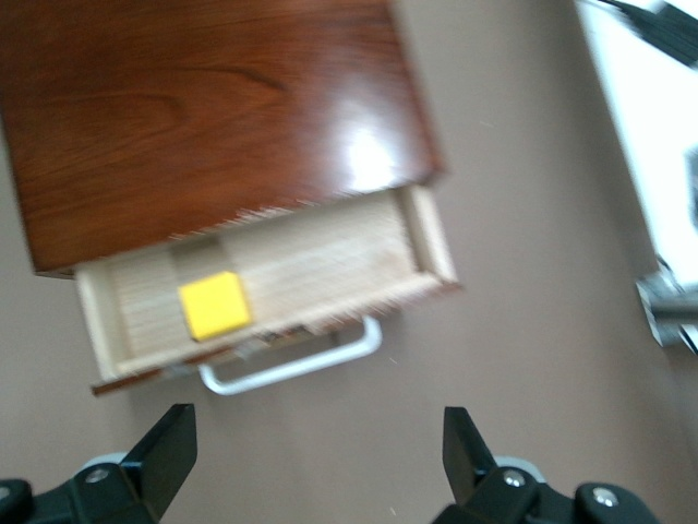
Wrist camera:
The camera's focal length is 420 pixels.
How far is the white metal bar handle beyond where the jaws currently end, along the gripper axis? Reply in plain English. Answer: I'd say 24.8 centimetres.
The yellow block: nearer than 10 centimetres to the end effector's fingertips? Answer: no
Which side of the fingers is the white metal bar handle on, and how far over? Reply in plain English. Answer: Looks like 2.8 centimetres right.
